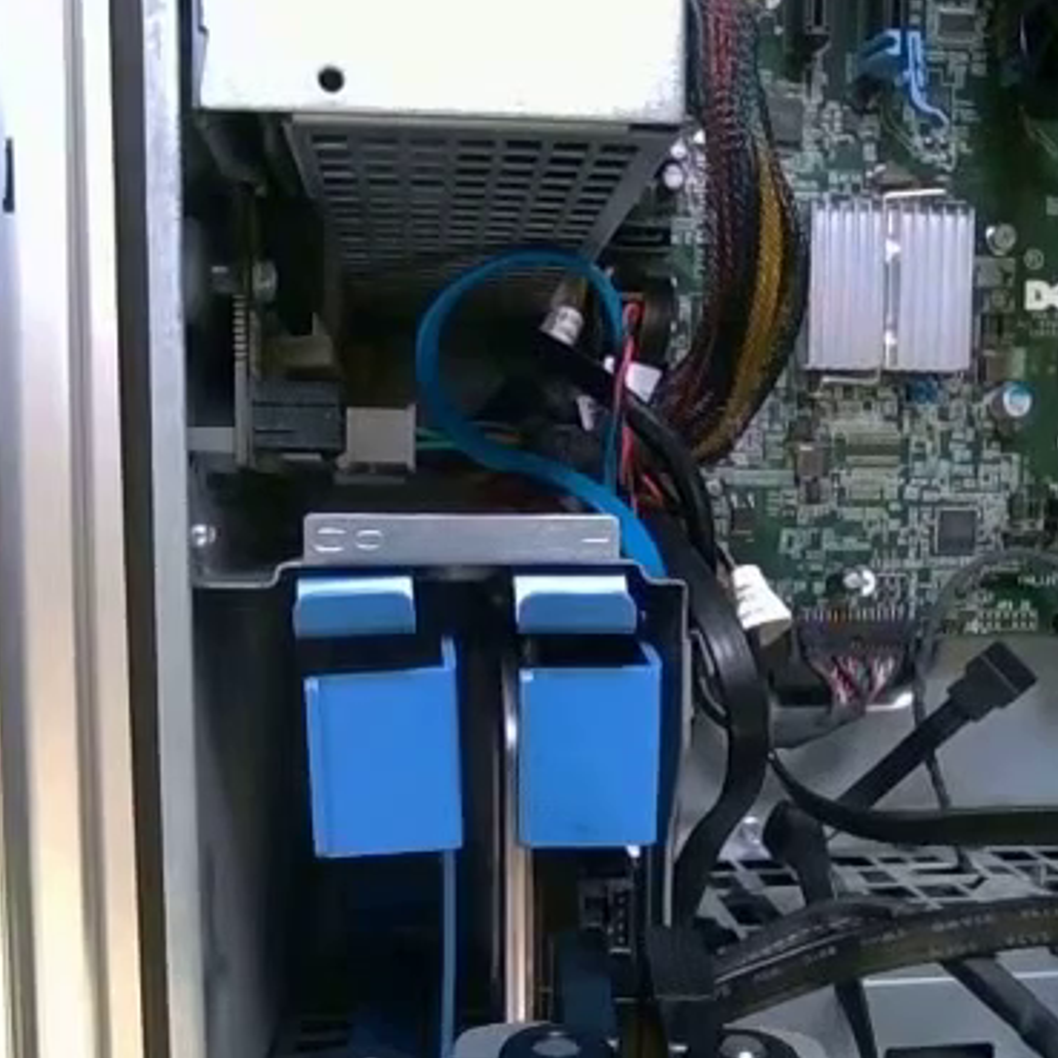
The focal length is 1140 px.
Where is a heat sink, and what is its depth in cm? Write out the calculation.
Pixel: (887, 285)
Endpoints: (887, 196), (887, 371)
Apparent size = 371 - 196 = 175 px
True size: about 4.4 cm
Depth = focal length * true size / apparent size = 1140 * 4.4 / 175 = 28.7 cm
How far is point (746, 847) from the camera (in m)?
0.300
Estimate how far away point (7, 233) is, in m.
0.295
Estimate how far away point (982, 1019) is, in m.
0.236
